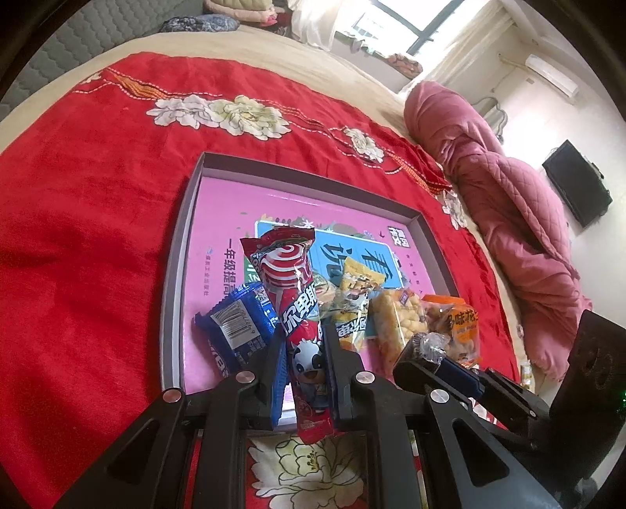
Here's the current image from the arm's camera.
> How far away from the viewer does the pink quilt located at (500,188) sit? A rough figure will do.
52 centimeters
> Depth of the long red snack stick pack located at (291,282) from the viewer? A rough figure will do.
11 centimeters
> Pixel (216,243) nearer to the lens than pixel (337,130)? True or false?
True
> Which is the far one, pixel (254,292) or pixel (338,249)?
Pixel (338,249)
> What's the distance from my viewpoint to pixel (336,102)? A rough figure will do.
48 centimeters
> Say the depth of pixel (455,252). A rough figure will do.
38 centimeters
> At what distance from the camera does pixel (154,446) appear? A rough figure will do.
4 centimeters
